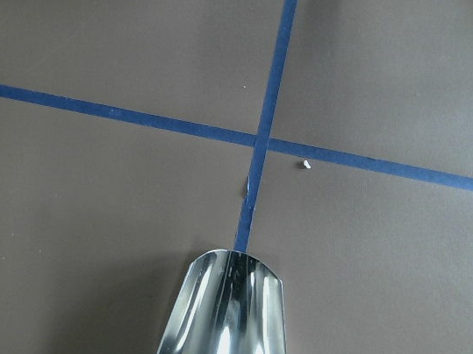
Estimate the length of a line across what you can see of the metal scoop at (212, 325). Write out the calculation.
Real span ≈ 8.8 cm
Opposite edges: (167, 325), (283, 325)
Span in pixels = 283 - 167 = 116 px
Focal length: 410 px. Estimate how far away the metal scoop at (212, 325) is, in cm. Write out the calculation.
Distance = focal length × real span / span in pixels = 410 × 8.8 / 116 = 31.1 cm
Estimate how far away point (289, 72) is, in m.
0.326
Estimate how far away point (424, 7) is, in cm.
32.6
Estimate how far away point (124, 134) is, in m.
0.326
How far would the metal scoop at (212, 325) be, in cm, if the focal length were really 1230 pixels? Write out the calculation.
Distance = focal length × real span / span in pixels = 1230 × 8.8 / 116 = 93.3 cm
